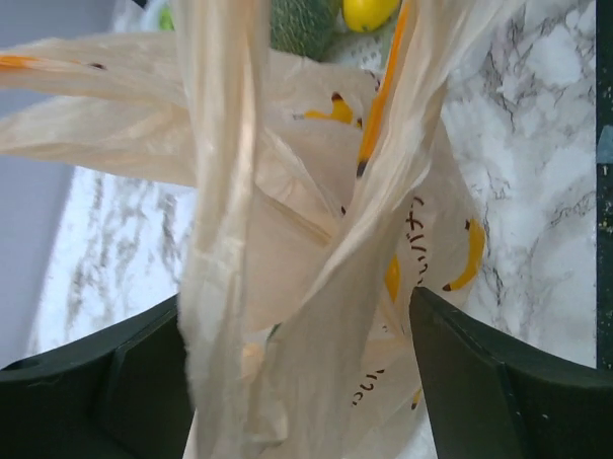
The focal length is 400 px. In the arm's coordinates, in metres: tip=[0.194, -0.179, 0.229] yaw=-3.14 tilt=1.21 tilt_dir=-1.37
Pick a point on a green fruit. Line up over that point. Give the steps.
Green fruit: pixel (302, 24)
Going straight down, the gripper lands at: (438, 334)
Gap right in the image ~ -0.083 m
Gap up in the image ~ 0.279 m
Image right, in the arm's axes = (cos(yaw), sin(yaw)) = (cos(-3.14), sin(-3.14)) = (-1.000, -0.002)
Image up, in the arm's axes = (-sin(yaw), cos(yaw)) = (0.002, -1.000)
Move = gap right * image right + gap up * image up = -0.083 * (-1.000, -0.002) + 0.279 * (0.002, -1.000) = (0.084, -0.279) m
Target = tip + move = (0.194, -0.179) + (0.084, -0.279) = (0.278, -0.458) m
Length of the move = sqrt(0.084**2 + (-0.279)**2) = 0.291 m
Lined up to begin with (within 0.02 m)? 0.291 >= 0.02, so no
